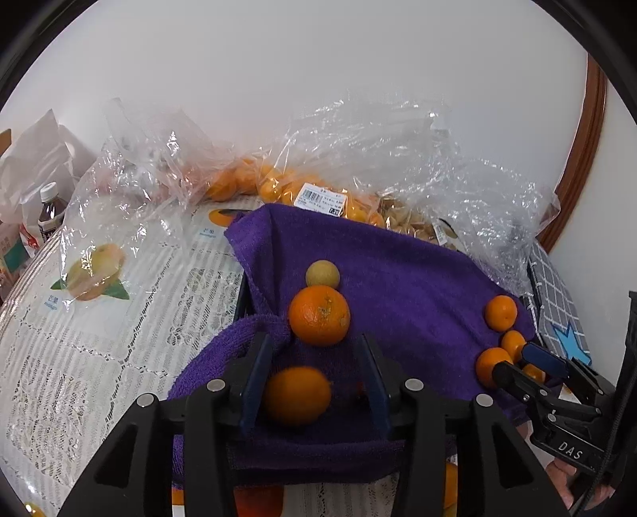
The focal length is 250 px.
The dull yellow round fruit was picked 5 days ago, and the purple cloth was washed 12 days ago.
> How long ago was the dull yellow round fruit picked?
5 days ago
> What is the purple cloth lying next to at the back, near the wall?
The purple cloth is next to clear plastic bags with orange fruit inside.
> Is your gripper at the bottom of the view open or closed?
Open
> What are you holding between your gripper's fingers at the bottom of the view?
Nothing
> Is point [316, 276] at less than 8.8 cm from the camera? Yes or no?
no
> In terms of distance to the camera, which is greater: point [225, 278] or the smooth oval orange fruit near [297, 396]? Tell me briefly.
Point [225, 278] is the more distant one.
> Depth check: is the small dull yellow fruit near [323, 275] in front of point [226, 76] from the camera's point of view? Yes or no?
yes
